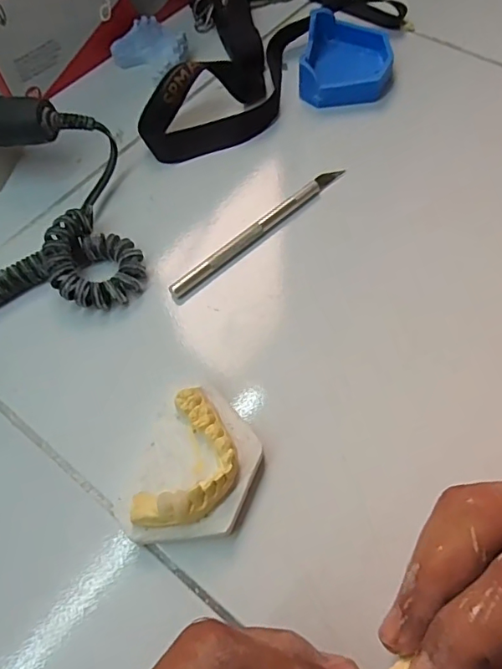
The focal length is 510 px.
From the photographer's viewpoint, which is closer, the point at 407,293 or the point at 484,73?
the point at 484,73

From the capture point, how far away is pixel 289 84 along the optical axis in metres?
0.376

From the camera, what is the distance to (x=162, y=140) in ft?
1.139

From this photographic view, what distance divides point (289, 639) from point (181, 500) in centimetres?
6.9

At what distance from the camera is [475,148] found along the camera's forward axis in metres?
0.426

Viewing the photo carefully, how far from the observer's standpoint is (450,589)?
0.163 metres

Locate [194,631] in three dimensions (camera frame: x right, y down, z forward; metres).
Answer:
(-0.016, 0.085, 0.148)

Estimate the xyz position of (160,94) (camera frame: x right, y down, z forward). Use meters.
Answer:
(-0.060, -0.159, 0.339)

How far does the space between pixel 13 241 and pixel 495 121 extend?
371mm

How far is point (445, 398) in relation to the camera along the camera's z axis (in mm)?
497

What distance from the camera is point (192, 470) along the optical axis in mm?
235

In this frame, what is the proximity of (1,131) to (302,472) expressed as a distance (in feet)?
1.325

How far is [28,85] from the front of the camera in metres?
0.364

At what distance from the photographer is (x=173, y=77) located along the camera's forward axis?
1.088ft

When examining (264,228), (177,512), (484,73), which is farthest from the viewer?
(484,73)

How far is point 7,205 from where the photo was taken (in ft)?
1.113

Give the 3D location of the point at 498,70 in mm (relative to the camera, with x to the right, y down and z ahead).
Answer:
(187, -200, 382)

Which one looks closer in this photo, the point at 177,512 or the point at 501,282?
the point at 177,512

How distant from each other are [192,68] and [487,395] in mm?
374

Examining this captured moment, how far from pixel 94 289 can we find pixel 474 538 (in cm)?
21.8

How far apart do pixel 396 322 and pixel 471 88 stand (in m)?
0.217

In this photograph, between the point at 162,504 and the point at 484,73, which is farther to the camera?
the point at 484,73

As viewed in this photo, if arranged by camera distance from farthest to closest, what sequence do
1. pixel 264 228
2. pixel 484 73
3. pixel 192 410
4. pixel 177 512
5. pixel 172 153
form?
pixel 484 73 > pixel 172 153 > pixel 264 228 > pixel 192 410 > pixel 177 512
